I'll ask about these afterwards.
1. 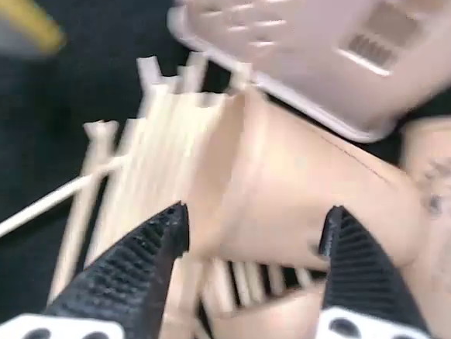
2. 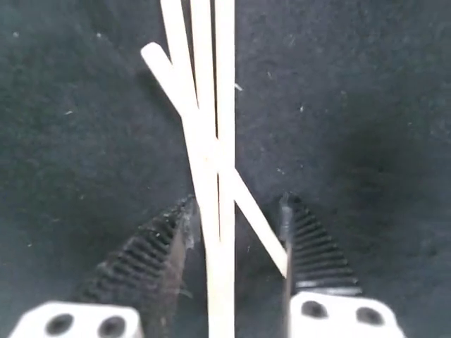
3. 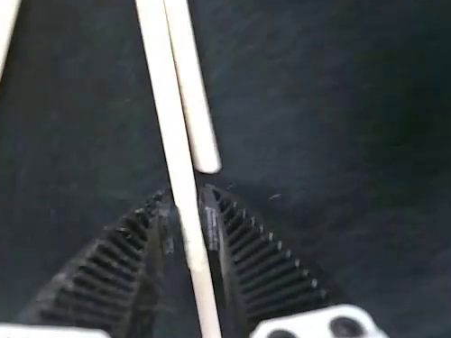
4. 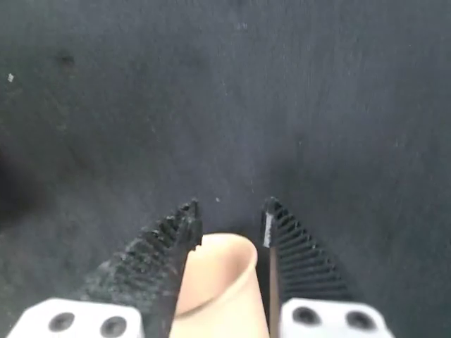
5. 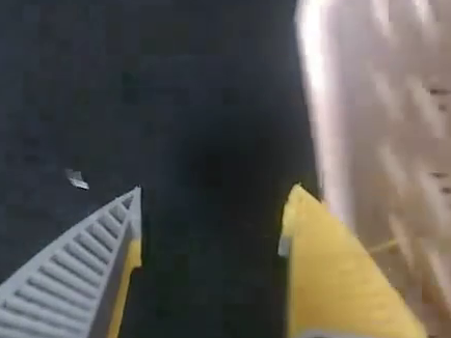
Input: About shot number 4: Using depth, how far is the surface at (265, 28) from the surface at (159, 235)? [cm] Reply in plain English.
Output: approx 12.9 cm
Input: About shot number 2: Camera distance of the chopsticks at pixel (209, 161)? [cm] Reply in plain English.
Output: That's 11.4 cm.
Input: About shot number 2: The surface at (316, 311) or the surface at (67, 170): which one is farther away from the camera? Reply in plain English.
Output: The surface at (67, 170) sits farther back.
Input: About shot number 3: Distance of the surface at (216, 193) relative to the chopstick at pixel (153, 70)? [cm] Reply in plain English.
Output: That's roughly 4.1 cm.
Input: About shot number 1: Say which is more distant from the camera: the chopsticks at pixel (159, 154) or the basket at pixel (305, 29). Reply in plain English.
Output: Looks like the chopsticks.
